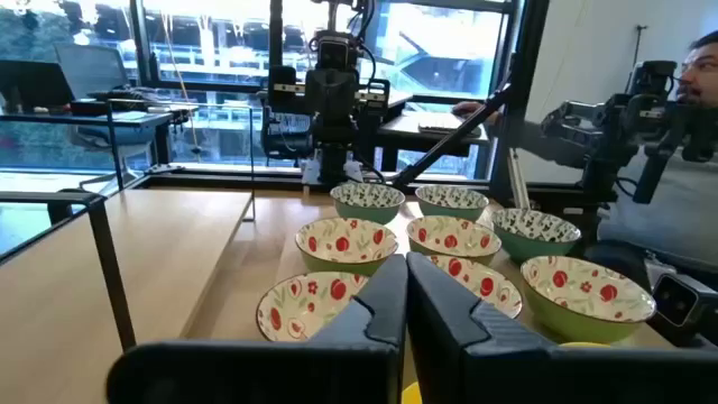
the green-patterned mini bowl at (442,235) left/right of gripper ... right
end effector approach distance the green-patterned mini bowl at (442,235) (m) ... 0.369
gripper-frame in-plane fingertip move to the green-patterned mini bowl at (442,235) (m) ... 0.101 right and 0.159 down
